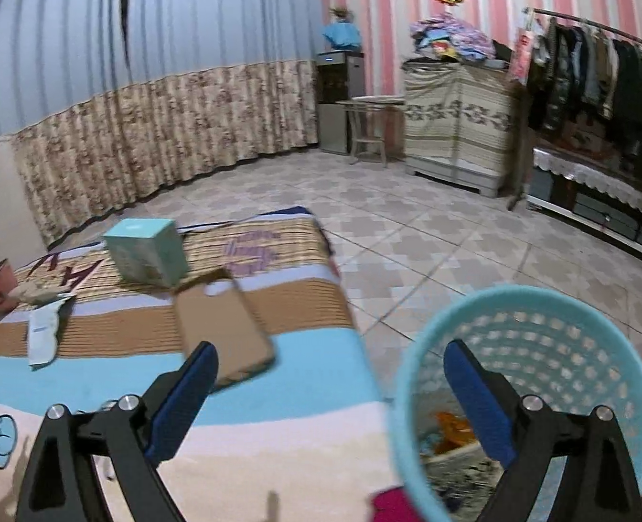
### Guess how far the teal basket at (567, 300) is from the lens. [inches] Leave out the unit.
8.4

### Guess how far the tiled floor at (448, 249) is from the lens. [inches] Leave out the unit.
47.9

### Guess how far the mat at (280, 441) is from the lens. [inches] Leave out the unit.
6.5

### Guess how far the spot at pixel (342, 88) is from the lens. [inches] Leave out the unit.
94.1

